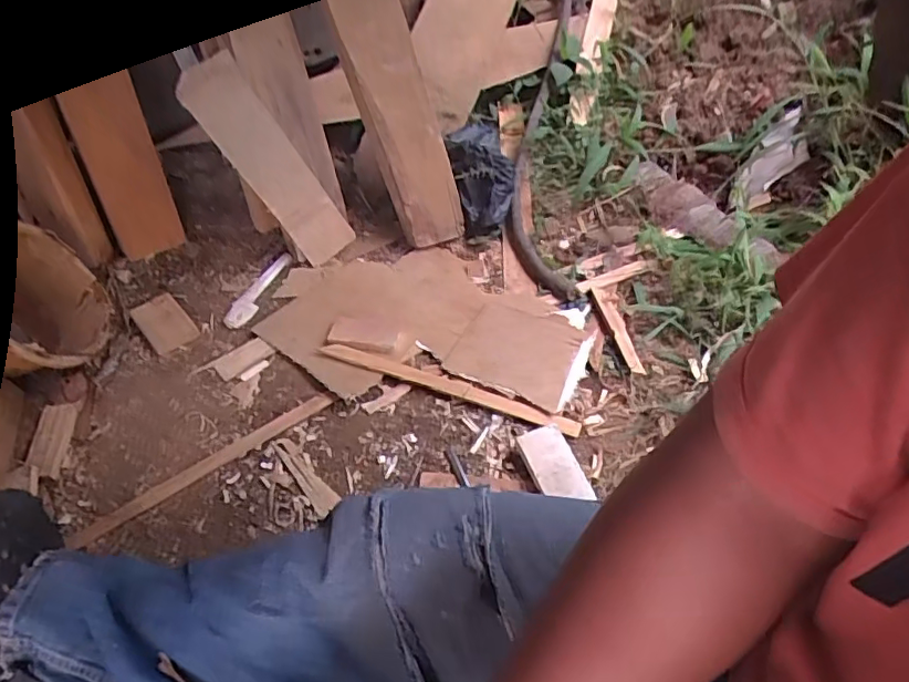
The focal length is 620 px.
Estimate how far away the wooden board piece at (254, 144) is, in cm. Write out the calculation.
Edges: (195, 64), (330, 258)
Actual size ≈ 40.6 cm
Apparent size = √((330 - 195)² + (258 - 64)²) = 236 px
Distance = focal length · actual size / apparent size = 620 · 40.6 / 236 = 106.7 cm
